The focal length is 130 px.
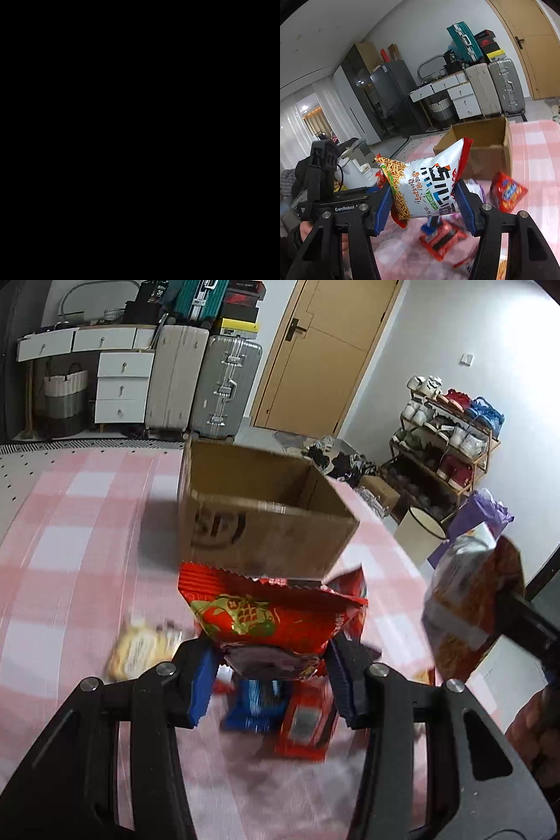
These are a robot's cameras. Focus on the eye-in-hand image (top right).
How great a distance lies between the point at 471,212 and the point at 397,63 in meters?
2.987

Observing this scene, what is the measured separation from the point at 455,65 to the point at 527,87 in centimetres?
144.6

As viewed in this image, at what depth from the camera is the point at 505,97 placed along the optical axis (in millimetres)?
1707

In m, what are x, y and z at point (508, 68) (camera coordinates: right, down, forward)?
(1.311, -1.104, 1.455)

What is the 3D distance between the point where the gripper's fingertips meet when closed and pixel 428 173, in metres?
0.024

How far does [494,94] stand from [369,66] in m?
2.607

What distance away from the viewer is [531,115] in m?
1.473

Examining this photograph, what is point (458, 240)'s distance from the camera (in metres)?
0.226

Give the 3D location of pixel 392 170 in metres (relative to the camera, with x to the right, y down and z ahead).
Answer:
(-0.026, 0.029, 0.119)

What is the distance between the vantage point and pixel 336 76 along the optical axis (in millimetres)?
3070

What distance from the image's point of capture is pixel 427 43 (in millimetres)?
2199

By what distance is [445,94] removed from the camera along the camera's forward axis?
7.977 ft

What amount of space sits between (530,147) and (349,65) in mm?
3784

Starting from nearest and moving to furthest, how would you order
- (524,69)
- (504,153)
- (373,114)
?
(504,153), (524,69), (373,114)

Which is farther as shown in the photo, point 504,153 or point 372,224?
point 504,153

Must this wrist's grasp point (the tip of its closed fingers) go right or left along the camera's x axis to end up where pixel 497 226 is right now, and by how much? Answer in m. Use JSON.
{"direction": "right", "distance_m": 0.038}

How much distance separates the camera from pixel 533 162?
0.961 feet

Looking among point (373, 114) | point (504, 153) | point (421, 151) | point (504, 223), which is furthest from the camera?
point (373, 114)

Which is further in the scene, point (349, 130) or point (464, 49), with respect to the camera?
point (349, 130)

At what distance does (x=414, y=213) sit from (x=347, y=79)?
3843 millimetres

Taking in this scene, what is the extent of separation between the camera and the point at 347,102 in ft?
10.965

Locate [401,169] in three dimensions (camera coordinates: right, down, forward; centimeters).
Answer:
(-1.7, 2.7, 11.9)

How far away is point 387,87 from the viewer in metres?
2.582

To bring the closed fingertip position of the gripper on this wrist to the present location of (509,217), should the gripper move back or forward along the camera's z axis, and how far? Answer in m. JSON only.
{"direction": "back", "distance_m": 0.065}

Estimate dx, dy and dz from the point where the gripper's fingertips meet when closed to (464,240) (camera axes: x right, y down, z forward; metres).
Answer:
(0.094, 0.179, 0.091)

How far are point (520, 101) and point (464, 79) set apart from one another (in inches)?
39.93
